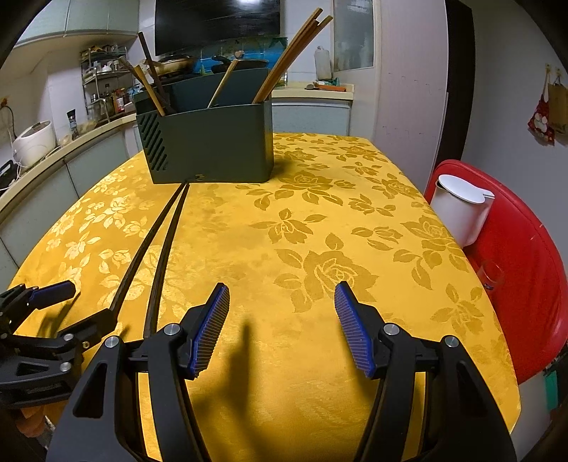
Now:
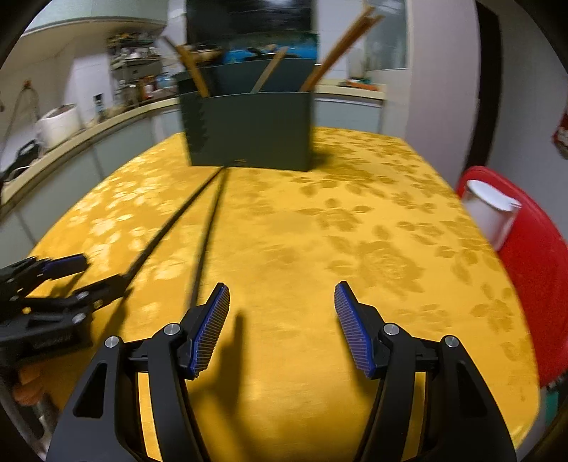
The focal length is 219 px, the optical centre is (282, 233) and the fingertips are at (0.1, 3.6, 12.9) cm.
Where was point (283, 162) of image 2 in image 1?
[241, 174]
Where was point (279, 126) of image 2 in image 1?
[234, 140]
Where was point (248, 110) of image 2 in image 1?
[203, 126]
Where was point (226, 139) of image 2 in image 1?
[184, 156]
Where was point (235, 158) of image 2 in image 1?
[197, 174]
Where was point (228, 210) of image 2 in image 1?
[186, 229]
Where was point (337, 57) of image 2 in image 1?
[287, 65]
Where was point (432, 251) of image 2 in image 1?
[389, 256]
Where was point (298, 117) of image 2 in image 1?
[251, 129]
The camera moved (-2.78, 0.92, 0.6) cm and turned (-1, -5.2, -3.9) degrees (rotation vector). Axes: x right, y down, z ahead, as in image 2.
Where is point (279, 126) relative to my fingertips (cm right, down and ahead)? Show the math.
In image 1: (234, 140)
Lens distortion: too large to triangulate
Depth ≈ 26.4 cm
Right of the camera ≈ -0.3 cm
Down from the camera ≈ -14.0 cm
Offset = (right, down, depth) - fingertips = (-0.3, -14.0, 26.4) - (0.1, 3.6, 12.9) = (-0.4, -17.6, 13.5) cm
Is that point where the fingertips would close? no
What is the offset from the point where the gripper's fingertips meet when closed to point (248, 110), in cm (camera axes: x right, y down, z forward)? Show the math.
In image 1: (203, 126)
Lens distortion: too large to triangulate
Depth ≈ 25.7 cm
Right of the camera ≈ -4.5 cm
Down from the camera ≈ -16.4 cm
Offset = (right, down, depth) - fingertips = (-4.5, -16.4, 25.7) - (0.1, 3.6, 12.9) = (-4.6, -20.0, 12.8) cm
Is that point where the fingertips would close? no
